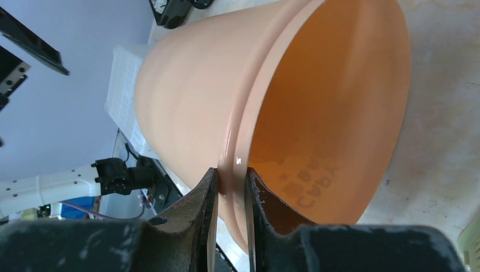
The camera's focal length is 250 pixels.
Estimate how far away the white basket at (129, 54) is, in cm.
63.2
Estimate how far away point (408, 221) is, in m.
0.27
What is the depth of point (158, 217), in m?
0.07
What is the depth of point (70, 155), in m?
0.83
